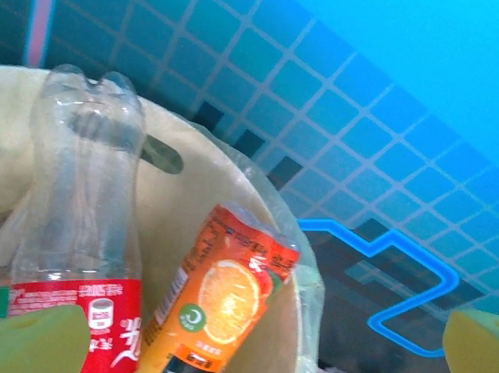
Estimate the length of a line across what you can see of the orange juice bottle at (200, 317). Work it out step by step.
True span ≈ 5.2 cm
Opposite edges: (168, 296), (240, 344)
Span in the image = √((240 − 168)² + (344 − 296)²) = 87 px
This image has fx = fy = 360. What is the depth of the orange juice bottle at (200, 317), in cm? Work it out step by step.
Distance = focal length × true span / span in the image = 360 × 5.2 / 87 = 21.5 cm
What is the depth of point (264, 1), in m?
0.243
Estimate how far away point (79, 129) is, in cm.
20.0
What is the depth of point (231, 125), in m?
0.316
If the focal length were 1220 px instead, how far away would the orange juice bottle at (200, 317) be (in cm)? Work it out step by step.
Distance = focal length × true span / span in the image = 1220 × 5.2 / 87 = 72.9 cm
